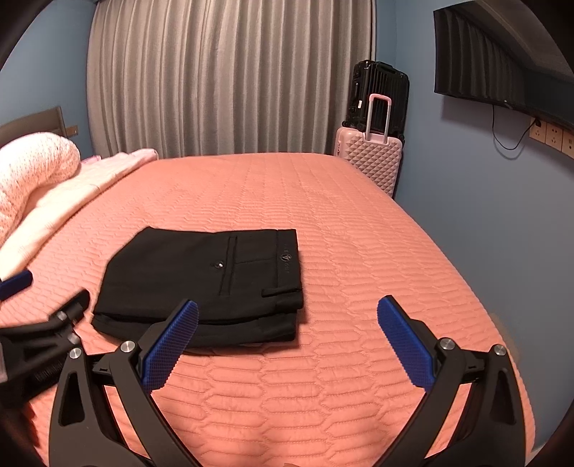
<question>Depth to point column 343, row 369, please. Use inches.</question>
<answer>Roughly 8.7 inches.</answer>
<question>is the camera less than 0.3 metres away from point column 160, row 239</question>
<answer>No.</answer>
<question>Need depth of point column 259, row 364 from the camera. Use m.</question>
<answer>Roughly 0.227 metres.</answer>
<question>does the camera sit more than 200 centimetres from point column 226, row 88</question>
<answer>No.</answer>
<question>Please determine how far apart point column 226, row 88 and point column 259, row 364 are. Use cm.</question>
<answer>Best guess: 156.7 centimetres.</answer>
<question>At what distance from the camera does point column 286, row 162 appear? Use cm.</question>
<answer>The camera is 96.7 centimetres from point column 286, row 162.</answer>
